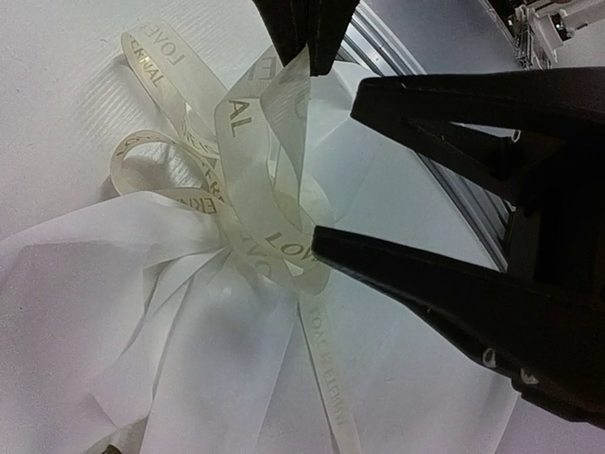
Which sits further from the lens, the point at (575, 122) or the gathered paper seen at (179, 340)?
the gathered paper seen at (179, 340)
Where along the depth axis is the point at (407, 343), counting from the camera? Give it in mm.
300 mm
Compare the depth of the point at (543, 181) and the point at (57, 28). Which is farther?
the point at (57, 28)
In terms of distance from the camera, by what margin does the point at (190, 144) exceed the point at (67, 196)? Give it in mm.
44 mm
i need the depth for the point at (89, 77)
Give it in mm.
175 mm
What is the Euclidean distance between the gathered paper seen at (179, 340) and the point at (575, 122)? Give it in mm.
227 mm
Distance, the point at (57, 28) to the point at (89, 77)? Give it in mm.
57 mm
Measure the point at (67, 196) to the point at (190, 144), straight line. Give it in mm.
92 mm
